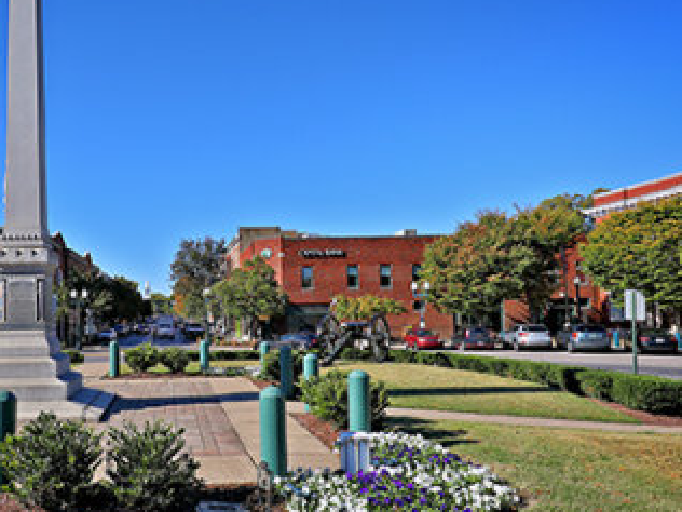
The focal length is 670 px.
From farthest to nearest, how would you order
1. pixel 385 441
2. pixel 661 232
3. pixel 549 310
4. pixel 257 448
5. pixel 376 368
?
pixel 549 310, pixel 661 232, pixel 376 368, pixel 257 448, pixel 385 441

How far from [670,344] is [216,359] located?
26060mm

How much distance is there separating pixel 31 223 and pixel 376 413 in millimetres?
8090

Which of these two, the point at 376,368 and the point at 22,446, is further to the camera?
the point at 376,368

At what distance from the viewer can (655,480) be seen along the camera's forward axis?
8706 mm

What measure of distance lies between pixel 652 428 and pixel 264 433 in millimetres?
8921

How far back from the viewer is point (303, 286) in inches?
2417

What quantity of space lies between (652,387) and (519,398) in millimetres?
2707

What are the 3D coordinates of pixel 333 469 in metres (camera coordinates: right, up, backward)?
(-0.16, -2.32, -7.38)

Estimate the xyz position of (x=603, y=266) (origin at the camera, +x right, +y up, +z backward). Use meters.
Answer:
(16.84, -0.98, -52.40)

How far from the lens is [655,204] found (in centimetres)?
5409

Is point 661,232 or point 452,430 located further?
point 661,232

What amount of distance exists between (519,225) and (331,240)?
1708 centimetres

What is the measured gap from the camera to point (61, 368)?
13352mm

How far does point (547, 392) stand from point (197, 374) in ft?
34.2

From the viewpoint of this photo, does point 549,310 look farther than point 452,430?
Yes

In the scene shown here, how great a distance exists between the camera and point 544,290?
176 ft

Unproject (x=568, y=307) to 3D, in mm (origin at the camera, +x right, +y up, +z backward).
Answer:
(17570, -4565, -62326)

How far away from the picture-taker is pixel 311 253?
62180mm

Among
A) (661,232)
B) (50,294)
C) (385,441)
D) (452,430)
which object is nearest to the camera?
(385,441)

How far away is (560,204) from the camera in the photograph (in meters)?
57.1

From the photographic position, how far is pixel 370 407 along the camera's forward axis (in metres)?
10.2

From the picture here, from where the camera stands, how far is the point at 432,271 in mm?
54311
